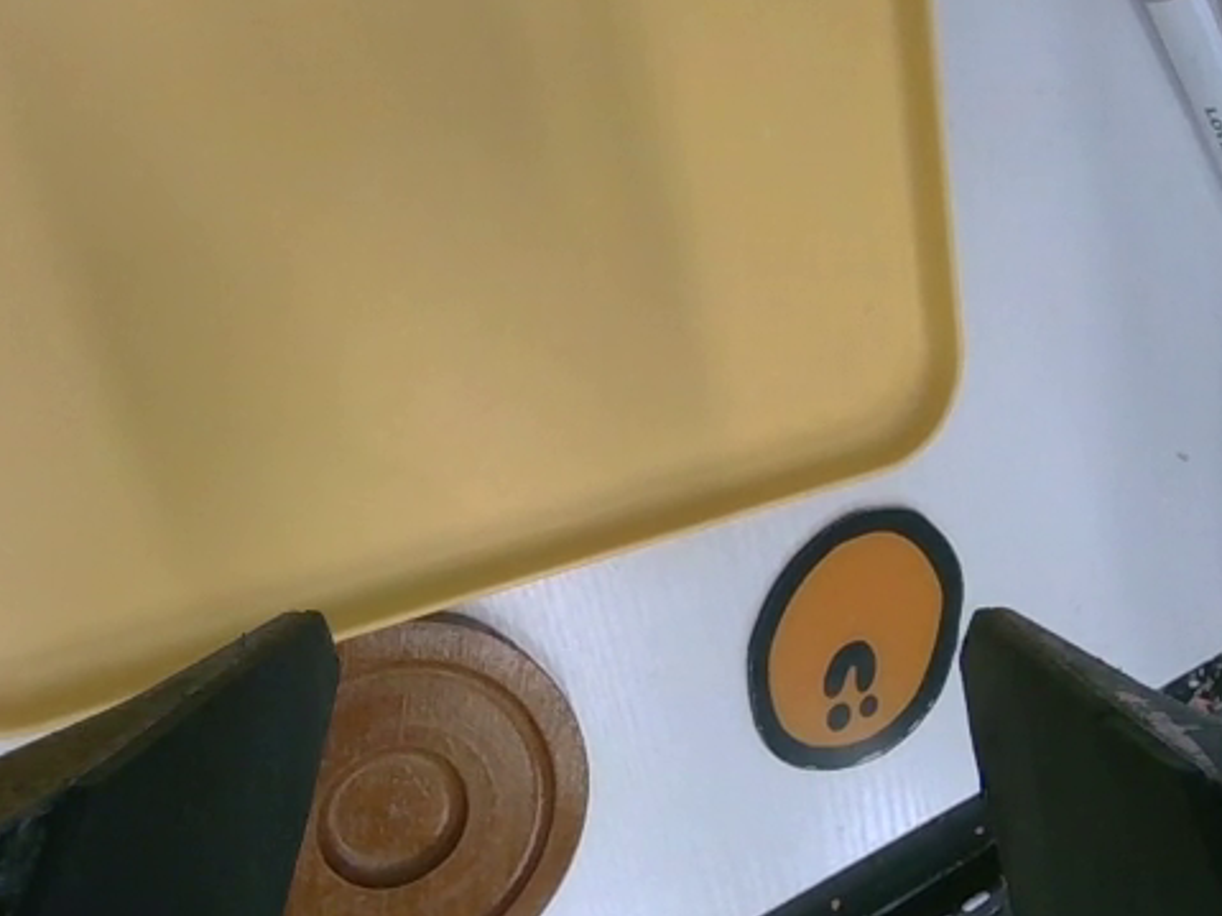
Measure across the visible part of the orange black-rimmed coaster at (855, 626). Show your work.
True size ~ 8.8 cm
Edge pixels: (821, 766), (886, 508)
Size in pixels = sqrt((886 - 821)**2 + (766 - 508)**2) = 266 px
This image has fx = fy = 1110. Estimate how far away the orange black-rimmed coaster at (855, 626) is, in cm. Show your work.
Depth = focal length * true size / size in pixels = 1110 * 8.8 / 266 = 36.7 cm
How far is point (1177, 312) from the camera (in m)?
0.408
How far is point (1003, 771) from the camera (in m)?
0.133
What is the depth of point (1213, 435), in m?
0.429
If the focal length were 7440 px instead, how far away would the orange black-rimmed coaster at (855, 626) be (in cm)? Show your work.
Depth = focal length * true size / size in pixels = 7440 * 8.8 / 266 = 246.1 cm
